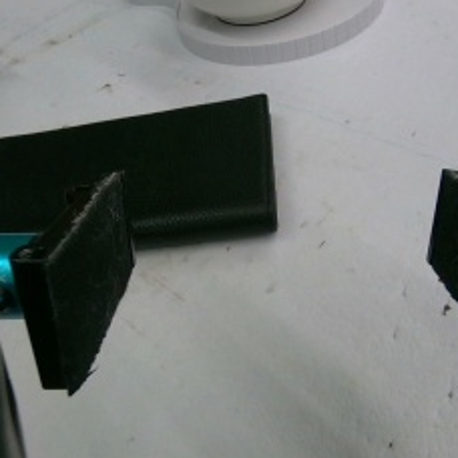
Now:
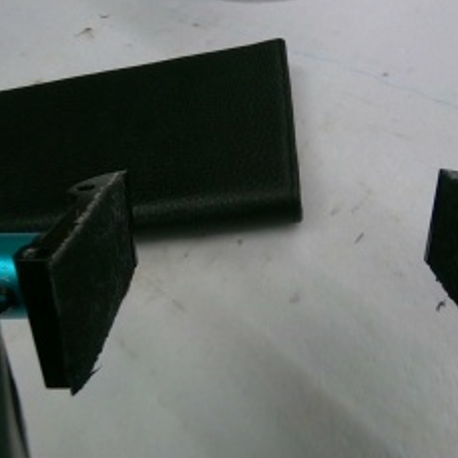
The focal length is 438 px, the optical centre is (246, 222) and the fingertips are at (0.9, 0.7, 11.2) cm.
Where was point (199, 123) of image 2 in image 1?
[197, 157]
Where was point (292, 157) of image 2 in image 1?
[269, 182]
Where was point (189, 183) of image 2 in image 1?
[189, 201]
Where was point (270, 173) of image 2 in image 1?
[252, 193]
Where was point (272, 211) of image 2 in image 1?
[253, 224]
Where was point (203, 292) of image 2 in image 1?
[199, 286]
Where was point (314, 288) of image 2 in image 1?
[287, 282]
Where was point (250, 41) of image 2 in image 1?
[239, 95]
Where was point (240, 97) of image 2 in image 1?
[230, 137]
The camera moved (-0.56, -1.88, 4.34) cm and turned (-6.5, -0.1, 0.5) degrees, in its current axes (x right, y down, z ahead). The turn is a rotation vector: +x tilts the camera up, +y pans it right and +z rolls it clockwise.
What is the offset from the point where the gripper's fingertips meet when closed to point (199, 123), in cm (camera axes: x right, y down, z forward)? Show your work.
Match in image 1: (197, 157)
Lens distortion: small
Without the rotation = (197, 157) rotated by (6.5, 0.1, -0.5) degrees = (196, 106)
Shift in y = 106 - 123 = -17 px
Pixels from centre = 106 - 222 = -116 px
Depth = (focal length × move down - pixels from centre × move ahead) / shift = (438 × (-1.88) - (-116) × 4.34) / (-17) = (-823.44 - (-503.44)) / (-17) = -320 / (-17) = 18.8 cm
Right of the camera = (x - centre x) × depth / focal length = (199 - 246) × 18.8 / 438 = -2.0 cm
Down from the camera = (y - centre y) × depth / focal length = (123 - 222) × 18.8 / 438 = -4.2 cm
From the fingertips = (right, down, depth) - fingertips = (-2.0, -4.2, 18.8) - (0.9, 0.7, 11.2) = (-2.9, -4.9, 7.6) cm
Between the fingers? no
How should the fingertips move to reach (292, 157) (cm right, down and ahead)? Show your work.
Match in image 1: (269, 182)
Lens distortion: small
Without the rotation = (269, 182) rotated by (6.5, 0.1, -0.5) degrees = (270, 131)
Shift in y = 131 - 157 = -26 px
Pixels from centre = 131 - 222 = -91 px
Depth = (focal length × move down - pixels from centre × move ahead) / shift = (438 × (-1.88) - (-91) × 4.34) / (-26) = (-823.44 - (-394.94)) / (-26) = -428.5 / (-26) = 16.5 cm
Right of the camera = (x - centre x) × depth / focal length = (292 - 246) × 16.5 / 438 = 1.7 cm
Down from the camera = (y - centre y) × depth / focal length = (157 - 222) × 16.5 / 438 = -2.4 cm
From the fingertips = (right, down, depth) - fingertips = (1.7, -2.4, 16.5) - (0.9, 0.7, 11.2) = (0.8, -3.1, 5.3) cm
Between the fingers? no
